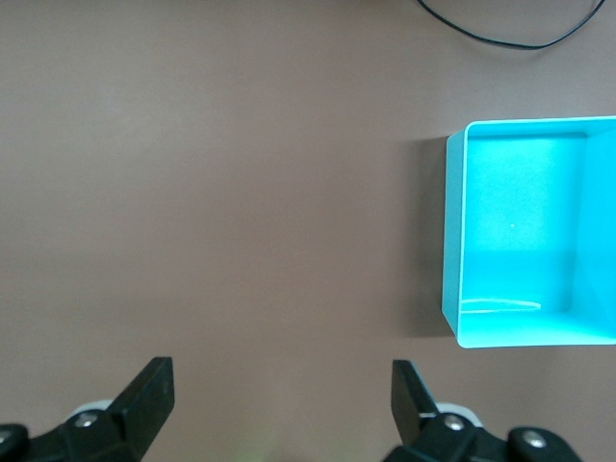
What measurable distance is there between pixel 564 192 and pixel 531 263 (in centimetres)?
12.5

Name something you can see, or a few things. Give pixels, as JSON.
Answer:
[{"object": "cable", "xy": [520, 46]}]

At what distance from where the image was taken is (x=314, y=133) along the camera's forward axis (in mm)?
590

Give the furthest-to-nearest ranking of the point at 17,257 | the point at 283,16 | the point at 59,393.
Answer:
the point at 59,393 → the point at 17,257 → the point at 283,16

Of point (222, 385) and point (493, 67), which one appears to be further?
point (222, 385)

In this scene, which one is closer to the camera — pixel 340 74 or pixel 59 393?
pixel 340 74

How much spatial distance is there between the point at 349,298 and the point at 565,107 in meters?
0.458

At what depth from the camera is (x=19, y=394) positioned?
676mm

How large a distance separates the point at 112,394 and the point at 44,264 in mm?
262

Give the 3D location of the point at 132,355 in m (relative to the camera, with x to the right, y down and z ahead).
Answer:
(-0.317, 0.220, 0.660)

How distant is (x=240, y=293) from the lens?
2.090ft

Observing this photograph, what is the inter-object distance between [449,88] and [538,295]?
1.242 feet

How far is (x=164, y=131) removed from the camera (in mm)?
593

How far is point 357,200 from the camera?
1.993 ft

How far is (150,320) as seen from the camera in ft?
2.125

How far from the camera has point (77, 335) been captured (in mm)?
655

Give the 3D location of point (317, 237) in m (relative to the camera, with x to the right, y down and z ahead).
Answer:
(0.011, 0.008, 0.619)

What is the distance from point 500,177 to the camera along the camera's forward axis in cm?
59.7
